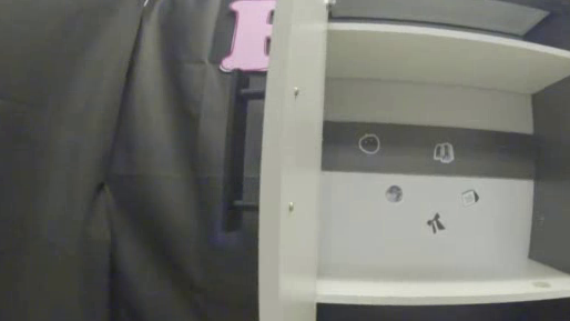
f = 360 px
1. What's the z-distance of point (x=397, y=219) from the camera?
Around 0.733 m.
2. Distance from camera to point (x=566, y=70): does it exceed 0.25 m? Answer yes or no.
Yes.
3. Give me the range from the camera to point (x=501, y=30).
Around 0.714 m.
4. Which of point (x=377, y=184) or point (x=166, y=129) is the shorter distance from the camera?
Point (x=377, y=184).
